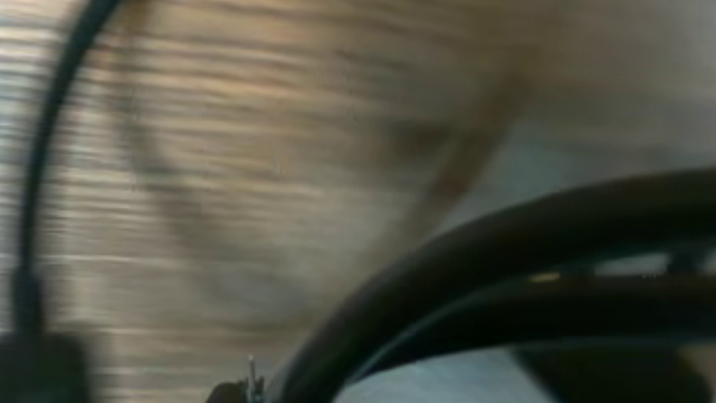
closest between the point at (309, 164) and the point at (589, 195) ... the point at (309, 164)
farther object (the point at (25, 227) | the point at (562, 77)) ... the point at (562, 77)
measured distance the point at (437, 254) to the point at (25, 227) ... 7.7 centimeters
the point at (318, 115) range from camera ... 13.0 centimeters
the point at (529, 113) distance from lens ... 14.3 centimeters
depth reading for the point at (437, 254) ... 14.5 centimeters
